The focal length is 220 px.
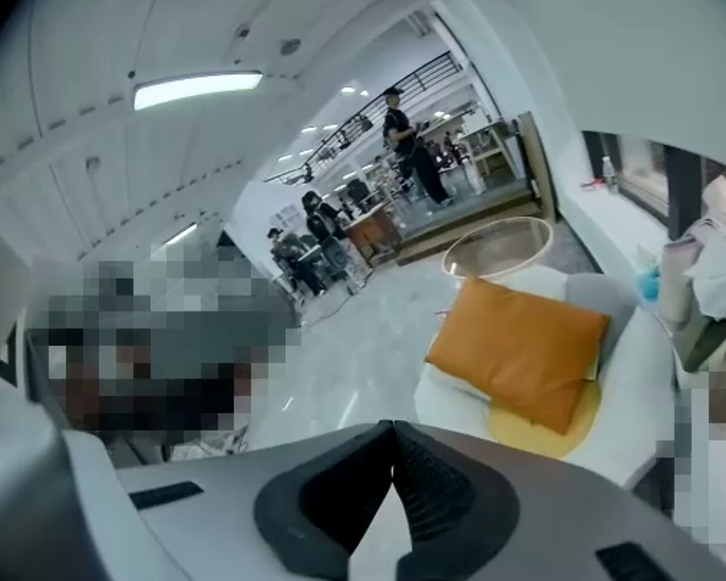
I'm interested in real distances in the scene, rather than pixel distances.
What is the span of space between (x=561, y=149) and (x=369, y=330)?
2.14 metres

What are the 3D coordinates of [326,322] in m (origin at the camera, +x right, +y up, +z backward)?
(-0.493, -0.416, -2.879)

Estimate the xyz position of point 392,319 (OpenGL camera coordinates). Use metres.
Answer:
(0.264, -0.258, -1.925)

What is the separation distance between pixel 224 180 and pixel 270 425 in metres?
4.12

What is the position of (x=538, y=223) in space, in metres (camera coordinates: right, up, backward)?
(0.906, 0.386, -0.910)

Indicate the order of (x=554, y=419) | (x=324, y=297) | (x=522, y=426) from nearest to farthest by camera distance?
(x=554, y=419), (x=522, y=426), (x=324, y=297)

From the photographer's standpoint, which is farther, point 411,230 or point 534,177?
point 411,230

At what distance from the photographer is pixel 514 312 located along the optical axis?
59.5 centimetres

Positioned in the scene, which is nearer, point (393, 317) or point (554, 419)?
point (554, 419)

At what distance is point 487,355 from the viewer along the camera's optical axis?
59.5 centimetres

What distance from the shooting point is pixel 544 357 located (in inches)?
18.46

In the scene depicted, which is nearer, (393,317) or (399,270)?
(393,317)

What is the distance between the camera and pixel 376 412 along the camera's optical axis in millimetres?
1188

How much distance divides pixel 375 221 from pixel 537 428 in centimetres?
290.2

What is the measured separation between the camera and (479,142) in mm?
2246

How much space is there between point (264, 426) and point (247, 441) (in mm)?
294

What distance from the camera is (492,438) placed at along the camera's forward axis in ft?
1.69

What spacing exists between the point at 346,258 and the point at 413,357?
1983 millimetres

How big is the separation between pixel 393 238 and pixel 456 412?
109.94 inches

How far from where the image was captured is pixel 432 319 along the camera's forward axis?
5.167 feet

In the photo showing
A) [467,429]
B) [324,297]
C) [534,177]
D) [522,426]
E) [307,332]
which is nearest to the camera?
[522,426]

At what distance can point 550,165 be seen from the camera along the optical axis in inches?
49.62

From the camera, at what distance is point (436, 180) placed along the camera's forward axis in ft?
9.42
